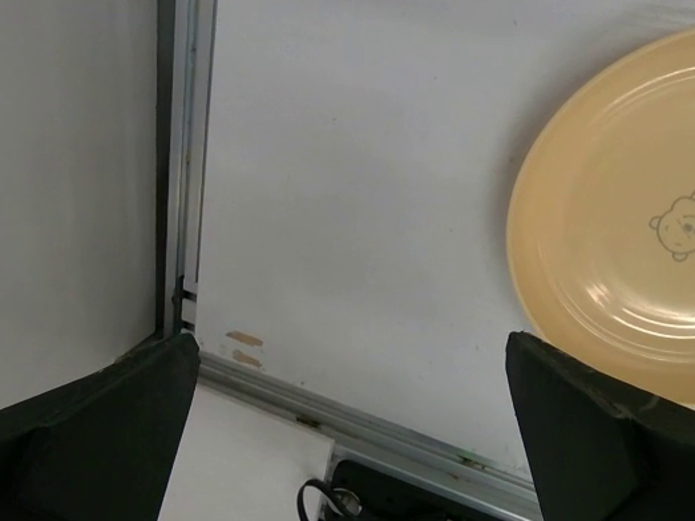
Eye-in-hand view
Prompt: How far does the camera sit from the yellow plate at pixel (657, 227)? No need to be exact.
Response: 11in.

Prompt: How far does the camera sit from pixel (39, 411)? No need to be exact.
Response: 4in.

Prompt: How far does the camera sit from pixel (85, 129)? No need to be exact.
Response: 15in.

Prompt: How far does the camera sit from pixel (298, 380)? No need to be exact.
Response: 16in.

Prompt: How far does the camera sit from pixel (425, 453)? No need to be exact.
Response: 15in.

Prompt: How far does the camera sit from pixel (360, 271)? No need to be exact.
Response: 14in.

